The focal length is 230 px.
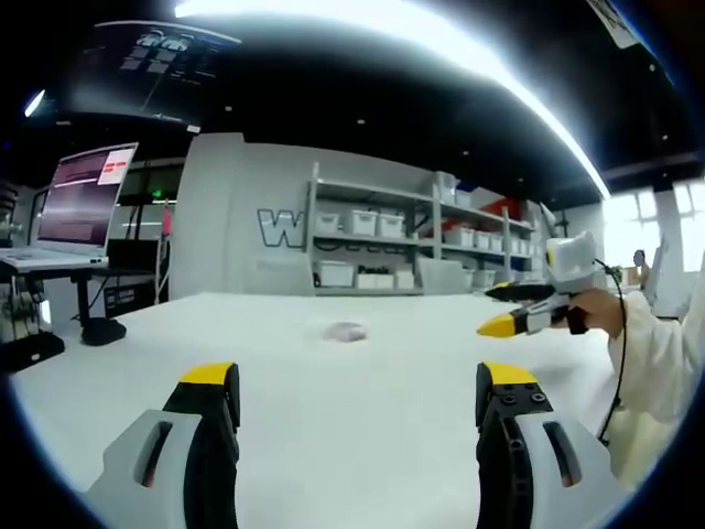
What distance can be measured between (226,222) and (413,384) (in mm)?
2857

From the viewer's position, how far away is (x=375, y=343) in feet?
1.42

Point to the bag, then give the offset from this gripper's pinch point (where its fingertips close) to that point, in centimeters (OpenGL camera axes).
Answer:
(346,332), offset (-1.8, -8.1, -32.6)

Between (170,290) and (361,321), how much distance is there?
2.71m

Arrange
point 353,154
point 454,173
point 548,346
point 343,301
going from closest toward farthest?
1. point 548,346
2. point 343,301
3. point 353,154
4. point 454,173

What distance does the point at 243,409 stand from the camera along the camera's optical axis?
6.66 inches

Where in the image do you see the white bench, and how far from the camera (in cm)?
(364, 408), 19.8 cm

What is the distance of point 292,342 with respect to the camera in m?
0.41

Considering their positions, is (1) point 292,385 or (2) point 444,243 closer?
(1) point 292,385

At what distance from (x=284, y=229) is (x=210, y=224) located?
0.98m

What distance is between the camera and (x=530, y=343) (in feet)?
1.16

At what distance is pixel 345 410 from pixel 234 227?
2968 millimetres

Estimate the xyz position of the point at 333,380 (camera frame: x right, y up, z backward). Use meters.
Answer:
(-0.029, -0.139, -0.259)

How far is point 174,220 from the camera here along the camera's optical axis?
219.6 centimetres

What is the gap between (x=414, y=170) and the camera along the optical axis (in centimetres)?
380.9

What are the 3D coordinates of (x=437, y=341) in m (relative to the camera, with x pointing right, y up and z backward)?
(0.165, -0.153, -0.439)

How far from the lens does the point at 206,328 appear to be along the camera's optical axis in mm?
418

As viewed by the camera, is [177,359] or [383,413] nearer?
[383,413]

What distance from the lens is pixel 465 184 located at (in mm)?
4272
